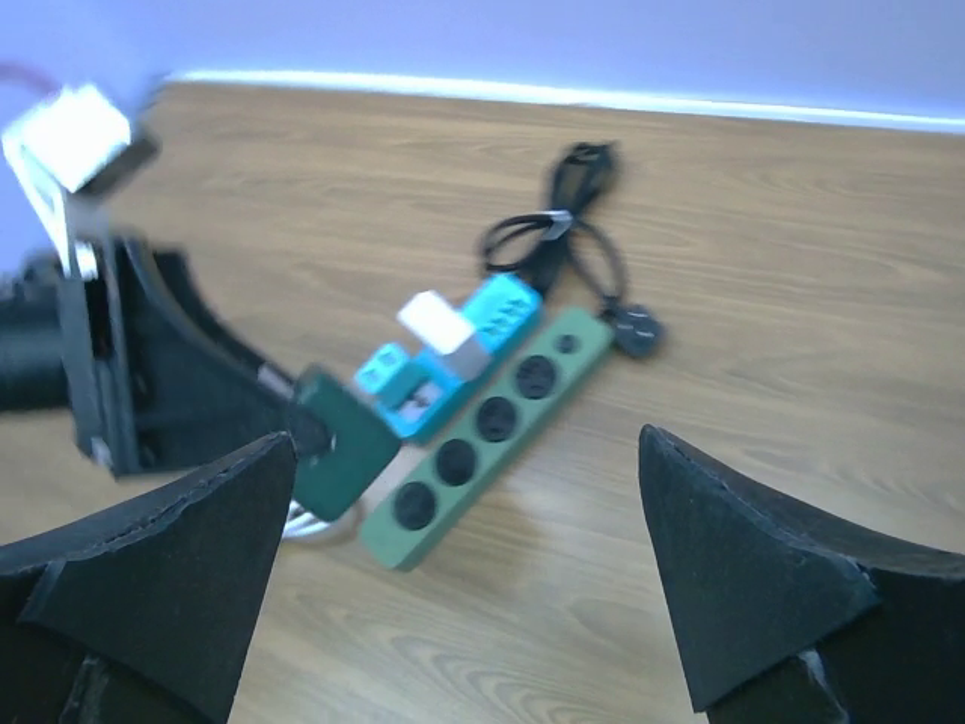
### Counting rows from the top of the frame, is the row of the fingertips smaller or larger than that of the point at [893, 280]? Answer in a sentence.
The row number is larger for the fingertips.

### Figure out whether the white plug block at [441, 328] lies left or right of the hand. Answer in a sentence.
For alignment with the white plug block at [441, 328], the direction of travel is left.

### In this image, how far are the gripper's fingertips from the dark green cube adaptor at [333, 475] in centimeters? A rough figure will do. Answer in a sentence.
Distance from the claw tips to the dark green cube adaptor at [333, 475] is estimated at 16 cm.

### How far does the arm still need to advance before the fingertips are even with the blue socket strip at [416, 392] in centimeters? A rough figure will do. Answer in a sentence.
Depth-wise, along the approach, the blue socket strip at [416, 392] lies in front of the fingers by 21 cm.

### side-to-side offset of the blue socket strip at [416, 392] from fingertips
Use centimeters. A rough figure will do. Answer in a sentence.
Laterally, the blue socket strip at [416, 392] lies away from the gripper tips by 5 cm left.

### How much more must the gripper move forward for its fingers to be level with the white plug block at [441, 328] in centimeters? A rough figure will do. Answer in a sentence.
Along the gripper's pointing direction, the white plug block at [441, 328] lies ahead of the fingertips by 22 cm.

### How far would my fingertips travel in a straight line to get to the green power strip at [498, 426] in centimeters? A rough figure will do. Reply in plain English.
Straight-line range from the fingertips to the green power strip at [498, 426]: 31 cm.

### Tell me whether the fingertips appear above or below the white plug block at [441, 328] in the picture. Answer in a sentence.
The fingertips appear below the white plug block at [441, 328] in the picture.

